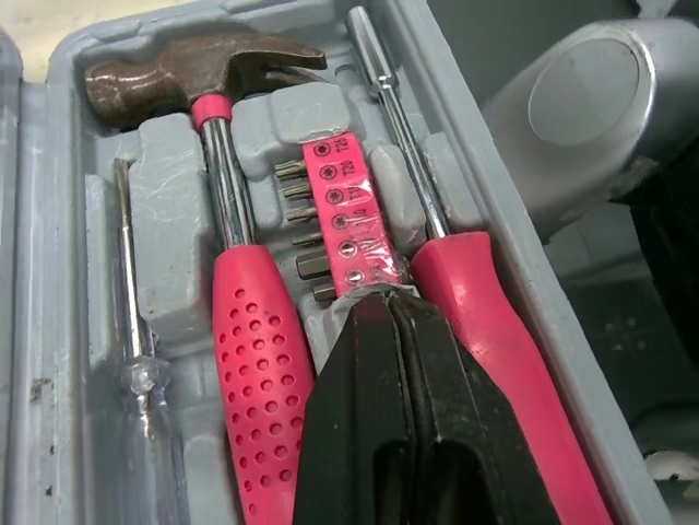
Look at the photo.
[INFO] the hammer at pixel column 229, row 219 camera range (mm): 114
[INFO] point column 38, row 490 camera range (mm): 87
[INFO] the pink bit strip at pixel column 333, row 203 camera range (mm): 111
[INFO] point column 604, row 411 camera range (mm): 90
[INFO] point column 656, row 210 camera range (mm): 243
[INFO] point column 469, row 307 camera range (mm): 97
